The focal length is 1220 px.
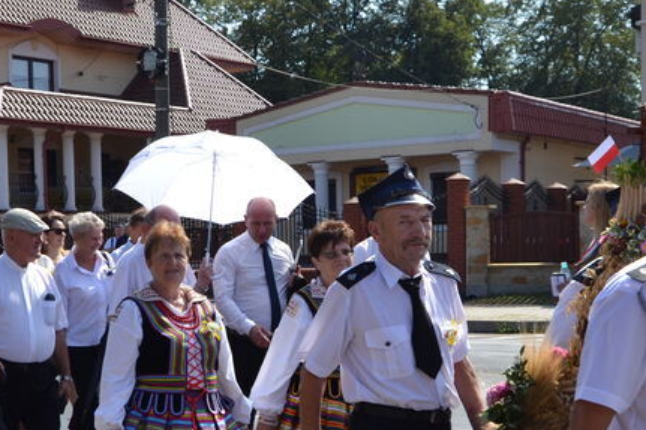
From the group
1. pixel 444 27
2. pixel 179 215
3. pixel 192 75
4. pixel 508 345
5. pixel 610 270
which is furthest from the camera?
pixel 444 27

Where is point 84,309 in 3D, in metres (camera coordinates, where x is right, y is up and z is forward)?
(-1.81, -0.71, 9.17)

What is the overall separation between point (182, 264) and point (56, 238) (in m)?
4.59

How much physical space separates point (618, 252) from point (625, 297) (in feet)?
5.89

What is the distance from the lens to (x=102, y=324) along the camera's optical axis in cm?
919

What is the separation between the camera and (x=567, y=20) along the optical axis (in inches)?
2680

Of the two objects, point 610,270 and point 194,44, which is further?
point 194,44

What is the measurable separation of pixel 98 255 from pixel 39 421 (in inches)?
115

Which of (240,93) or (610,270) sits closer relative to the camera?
(610,270)

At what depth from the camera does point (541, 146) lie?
1333 inches

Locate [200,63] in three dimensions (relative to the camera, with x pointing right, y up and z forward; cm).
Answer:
(-447, 546, 4451)

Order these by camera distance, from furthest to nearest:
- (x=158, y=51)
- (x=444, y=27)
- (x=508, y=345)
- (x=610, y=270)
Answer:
1. (x=444, y=27)
2. (x=158, y=51)
3. (x=508, y=345)
4. (x=610, y=270)

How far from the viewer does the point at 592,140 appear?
3485 cm

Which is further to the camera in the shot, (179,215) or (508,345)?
(508,345)

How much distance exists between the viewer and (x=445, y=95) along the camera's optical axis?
3235 cm

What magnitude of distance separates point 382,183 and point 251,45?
2343 inches

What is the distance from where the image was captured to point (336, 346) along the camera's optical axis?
4.54 meters

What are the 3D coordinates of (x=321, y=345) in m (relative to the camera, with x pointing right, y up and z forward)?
(-0.01, -0.49, 4.54)

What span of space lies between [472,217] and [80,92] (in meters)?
21.6

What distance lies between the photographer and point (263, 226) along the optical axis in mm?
8508

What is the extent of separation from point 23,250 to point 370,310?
10.9 feet

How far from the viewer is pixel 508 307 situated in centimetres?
2364

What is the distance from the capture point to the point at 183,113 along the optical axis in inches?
1581
